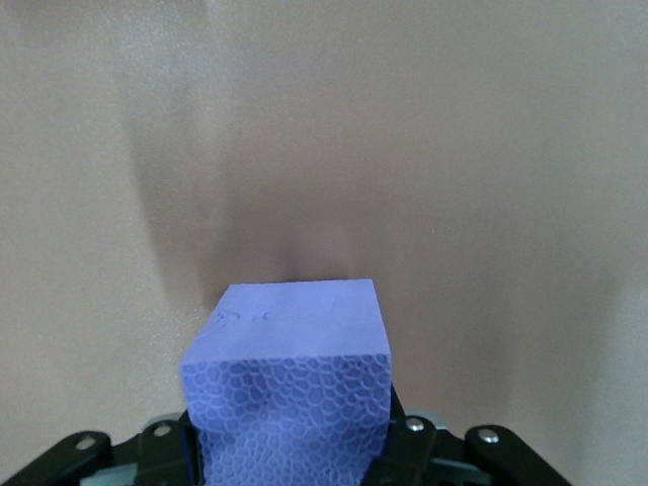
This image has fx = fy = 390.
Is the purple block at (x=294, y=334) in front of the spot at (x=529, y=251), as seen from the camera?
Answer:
Yes.
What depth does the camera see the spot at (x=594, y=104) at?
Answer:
15.6 centimeters.
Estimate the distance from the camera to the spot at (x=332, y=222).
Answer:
15.9 centimeters.
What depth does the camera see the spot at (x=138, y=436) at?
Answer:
11.4 centimeters.
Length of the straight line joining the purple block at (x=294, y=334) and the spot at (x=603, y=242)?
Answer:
14.9 centimeters.
